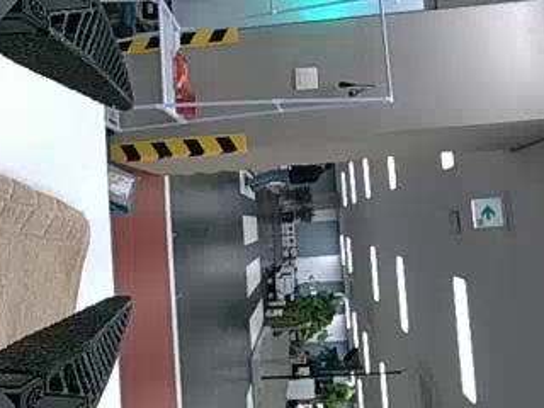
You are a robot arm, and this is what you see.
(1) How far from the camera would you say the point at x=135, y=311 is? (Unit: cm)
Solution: 240.9 cm.
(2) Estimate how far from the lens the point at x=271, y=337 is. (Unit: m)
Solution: 8.288 m.
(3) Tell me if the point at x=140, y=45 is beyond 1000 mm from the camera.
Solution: Yes.
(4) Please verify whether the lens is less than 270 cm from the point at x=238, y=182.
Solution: No.
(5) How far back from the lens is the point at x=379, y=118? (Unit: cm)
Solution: 200.0 cm.
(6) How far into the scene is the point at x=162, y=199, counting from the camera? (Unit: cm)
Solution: 299.4 cm.
